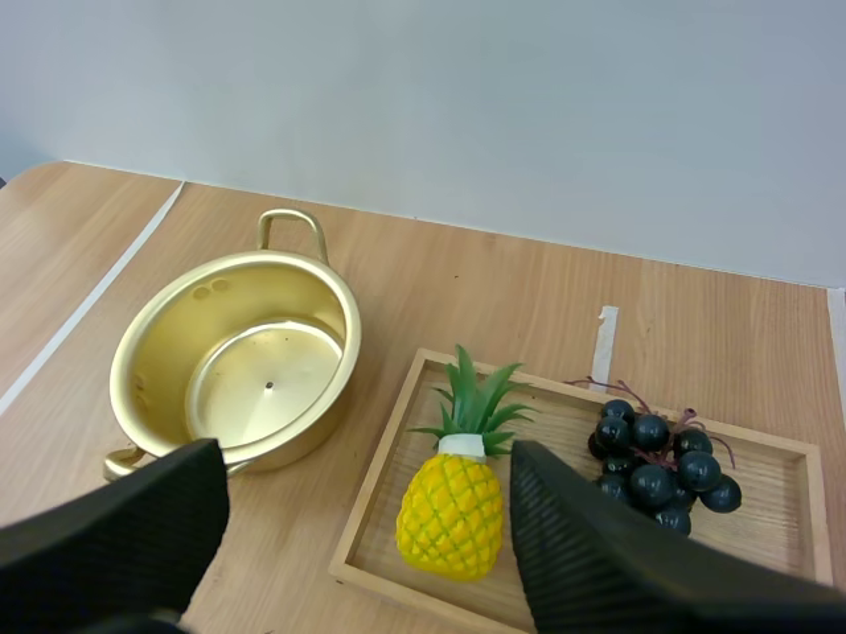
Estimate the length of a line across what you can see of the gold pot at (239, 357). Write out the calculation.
True size ≈ 16.5 cm
Edge pixels: (118, 349), (359, 336)
Size in pixels = sqrt((359 - 118)^2 + (349 - 336)^2) = 241 px
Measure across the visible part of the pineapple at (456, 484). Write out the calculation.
True size ≈ 11.1 cm
Edge pixels: (436, 572), (480, 383)
Size in pixels = sqrt((480 - 436)^2 + (572 - 383)^2) = 194 px
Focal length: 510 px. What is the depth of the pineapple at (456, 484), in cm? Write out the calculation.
Depth = focal length * true size / size in pixels = 510 * 11.1 / 194 = 29.2 cm
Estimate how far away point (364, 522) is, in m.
0.318
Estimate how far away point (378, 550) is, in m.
0.315
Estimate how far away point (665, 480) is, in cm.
27.0
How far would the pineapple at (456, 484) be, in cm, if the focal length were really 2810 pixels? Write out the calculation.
Depth = focal length * true size / size in pixels = 2810 * 11.1 / 194 = 160.8 cm
